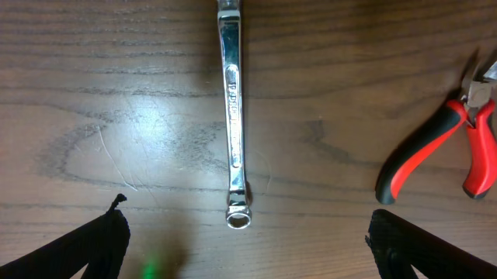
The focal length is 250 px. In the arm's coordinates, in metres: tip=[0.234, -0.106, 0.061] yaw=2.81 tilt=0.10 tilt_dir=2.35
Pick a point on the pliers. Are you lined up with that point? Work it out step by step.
Pliers: at (468, 108)
Going straight down, the gripper lands at: (236, 143)
Offset right in the image: about 0.137 m
Offset up in the image: about 0.022 m
Image right, in the arm's axes = (cos(yaw), sin(yaw)) = (cos(2.81), sin(2.81)) = (-0.946, 0.326)
Image up, in the arm's axes = (-sin(yaw), cos(yaw)) = (-0.326, -0.946)
Move = offset right * image right + offset up * image up = 0.137 * (-0.946, 0.326) + 0.022 * (-0.326, -0.946) = (-0.137, 0.024) m
Target = tip + move = (0.234, -0.106) + (-0.137, 0.024) = (0.097, -0.082) m
Distance to move = sqrt((-0.137)^2 + 0.024^2) = 0.139 m
Lined up (within 0.02 m)? 0.139 >= 0.02, so no
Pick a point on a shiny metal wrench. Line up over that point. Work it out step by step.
Shiny metal wrench: at (238, 213)
Going straight down, the gripper lands at: (236, 143)
Offset right in the image: about 0.000 m
Offset up in the image: about -0.053 m
Image right, in the arm's axes = (cos(yaw), sin(yaw)) = (cos(2.81), sin(2.81)) = (-0.946, 0.326)
Image up, in the arm's axes = (-sin(yaw), cos(yaw)) = (-0.326, -0.946)
Move = offset right * image right + offset up * image up = 0.000 * (-0.946, 0.326) + (-0.053) * (-0.326, -0.946) = (0.017, 0.050) m
Target = tip + move = (0.234, -0.106) + (0.017, 0.050) = (0.251, -0.056) m
Distance to move = sqrt(0.017^2 + 0.050^2) = 0.053 m
Lined up already (within 0.02 m)? 0.053 >= 0.02, so no
